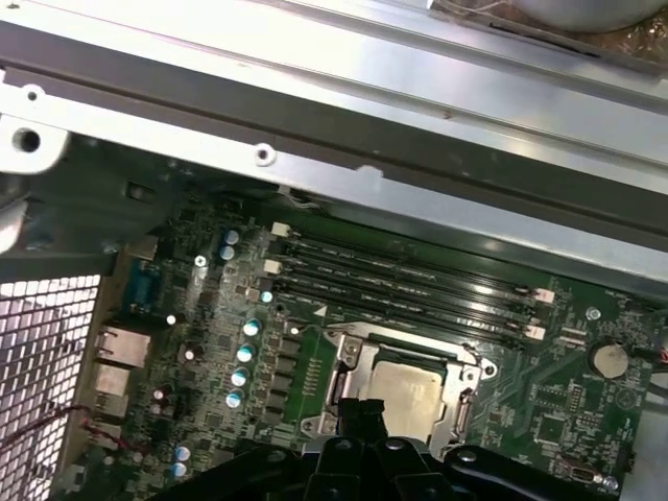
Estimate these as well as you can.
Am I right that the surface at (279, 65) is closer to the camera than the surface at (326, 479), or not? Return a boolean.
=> false
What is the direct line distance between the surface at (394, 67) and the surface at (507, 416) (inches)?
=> 8.9 inches
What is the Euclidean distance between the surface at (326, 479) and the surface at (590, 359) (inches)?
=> 8.3 inches
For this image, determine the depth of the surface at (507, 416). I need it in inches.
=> 9.5 inches
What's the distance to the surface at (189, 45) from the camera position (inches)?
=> 10.2 inches
